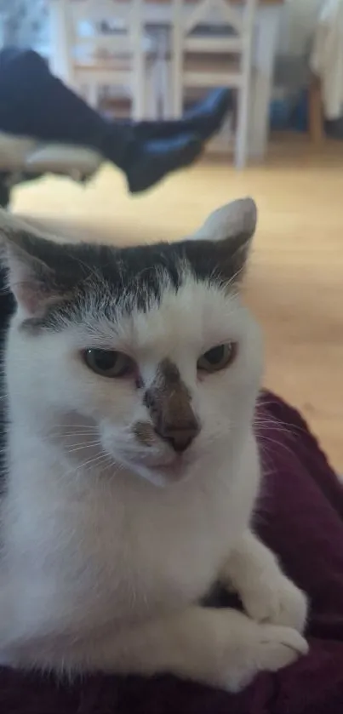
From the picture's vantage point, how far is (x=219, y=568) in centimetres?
80

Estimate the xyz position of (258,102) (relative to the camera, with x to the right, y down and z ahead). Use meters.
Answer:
(0.38, -1.11, 3.35)

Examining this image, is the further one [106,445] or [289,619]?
[289,619]

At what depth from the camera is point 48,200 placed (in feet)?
9.36

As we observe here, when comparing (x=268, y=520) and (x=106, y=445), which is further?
(x=268, y=520)

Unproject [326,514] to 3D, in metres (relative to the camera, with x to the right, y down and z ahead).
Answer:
(0.21, 0.22, 1.05)

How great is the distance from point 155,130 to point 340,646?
1652 millimetres

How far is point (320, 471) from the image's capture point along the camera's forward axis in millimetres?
1210

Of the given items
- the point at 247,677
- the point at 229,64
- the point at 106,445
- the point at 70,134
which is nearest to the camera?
the point at 106,445

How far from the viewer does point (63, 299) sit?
64cm

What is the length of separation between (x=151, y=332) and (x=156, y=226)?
1991mm

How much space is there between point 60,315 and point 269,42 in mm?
2956

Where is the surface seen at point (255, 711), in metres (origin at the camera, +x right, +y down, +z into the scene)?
(0.08, 0.35, 0.75)

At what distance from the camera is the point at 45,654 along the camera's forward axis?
28.4 inches

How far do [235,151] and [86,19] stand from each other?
0.82 m

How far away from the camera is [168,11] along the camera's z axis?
304cm

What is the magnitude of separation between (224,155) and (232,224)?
283 centimetres

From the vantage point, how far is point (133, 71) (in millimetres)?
3078

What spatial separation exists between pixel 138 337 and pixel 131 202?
90.2 inches

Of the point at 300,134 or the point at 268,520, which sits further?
the point at 300,134

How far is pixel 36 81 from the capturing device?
2074mm

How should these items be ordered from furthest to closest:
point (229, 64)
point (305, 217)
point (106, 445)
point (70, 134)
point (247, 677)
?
1. point (229, 64)
2. point (305, 217)
3. point (70, 134)
4. point (247, 677)
5. point (106, 445)

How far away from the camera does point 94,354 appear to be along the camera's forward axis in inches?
23.9
